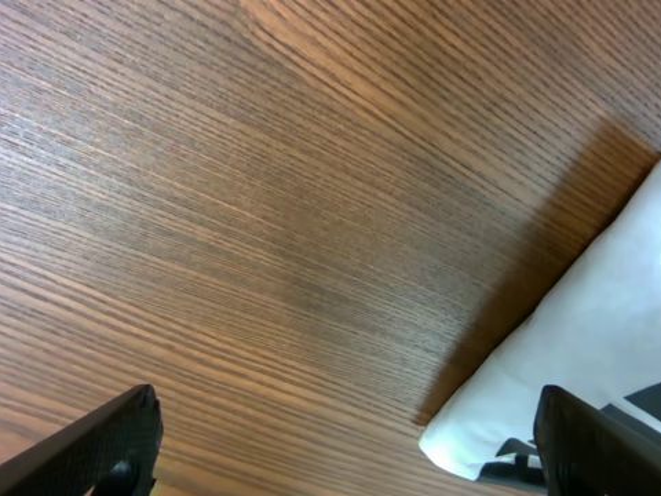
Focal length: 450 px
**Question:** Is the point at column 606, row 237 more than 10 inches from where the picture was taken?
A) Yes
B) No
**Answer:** B)

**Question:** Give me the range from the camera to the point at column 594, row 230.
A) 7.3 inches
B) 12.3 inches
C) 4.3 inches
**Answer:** A)

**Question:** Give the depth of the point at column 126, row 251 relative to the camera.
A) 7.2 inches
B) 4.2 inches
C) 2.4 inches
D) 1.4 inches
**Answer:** A)

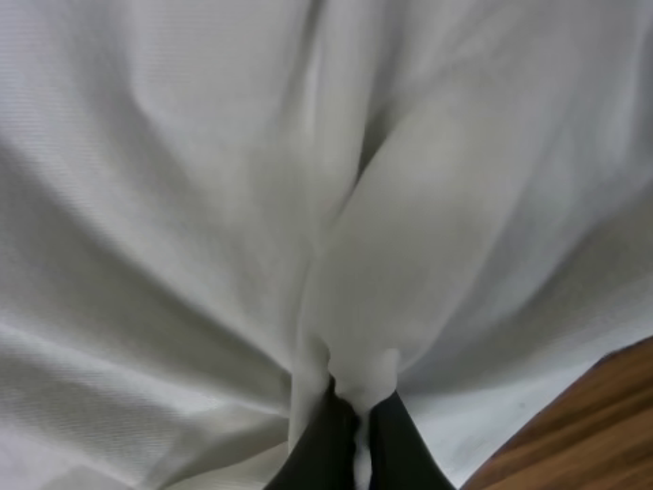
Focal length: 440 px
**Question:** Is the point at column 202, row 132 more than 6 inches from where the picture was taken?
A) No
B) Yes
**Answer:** A)

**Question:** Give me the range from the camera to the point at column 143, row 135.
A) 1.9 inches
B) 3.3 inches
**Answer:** B)

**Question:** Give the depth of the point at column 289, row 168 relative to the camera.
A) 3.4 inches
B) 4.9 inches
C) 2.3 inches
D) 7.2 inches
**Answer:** A)

